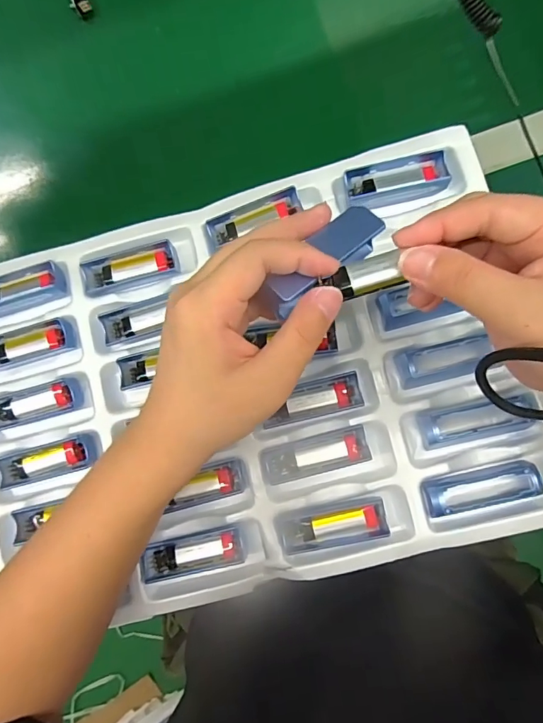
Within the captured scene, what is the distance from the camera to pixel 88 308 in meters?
0.38

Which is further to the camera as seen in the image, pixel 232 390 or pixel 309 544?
pixel 309 544

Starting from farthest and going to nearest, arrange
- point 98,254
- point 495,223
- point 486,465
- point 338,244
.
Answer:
1. point 98,254
2. point 486,465
3. point 338,244
4. point 495,223

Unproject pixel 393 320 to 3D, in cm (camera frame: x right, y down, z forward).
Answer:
(9.3, -3.1, 34.7)

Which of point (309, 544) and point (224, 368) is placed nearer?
point (224, 368)

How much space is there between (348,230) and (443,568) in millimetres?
299

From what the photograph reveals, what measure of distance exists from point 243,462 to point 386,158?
26.8 centimetres

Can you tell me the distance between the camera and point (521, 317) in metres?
0.21

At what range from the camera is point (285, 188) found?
372 mm

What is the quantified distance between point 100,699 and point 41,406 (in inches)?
45.45

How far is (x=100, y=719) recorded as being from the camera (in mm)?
1129

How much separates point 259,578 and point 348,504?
8.9 centimetres

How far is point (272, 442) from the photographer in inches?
13.88

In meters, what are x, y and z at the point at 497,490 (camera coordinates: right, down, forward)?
(0.169, 0.097, 0.339)

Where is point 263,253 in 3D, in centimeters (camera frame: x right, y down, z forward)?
(-0.4, -5.3, 22.4)

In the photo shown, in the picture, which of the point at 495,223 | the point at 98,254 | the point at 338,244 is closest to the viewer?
the point at 495,223

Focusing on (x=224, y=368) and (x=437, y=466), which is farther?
(x=437, y=466)

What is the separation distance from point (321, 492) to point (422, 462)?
0.08 meters

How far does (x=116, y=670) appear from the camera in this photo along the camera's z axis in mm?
1164

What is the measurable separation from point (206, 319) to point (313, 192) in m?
0.20

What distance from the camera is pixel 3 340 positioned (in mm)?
394

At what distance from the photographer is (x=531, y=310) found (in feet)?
0.68

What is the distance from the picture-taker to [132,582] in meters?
0.35
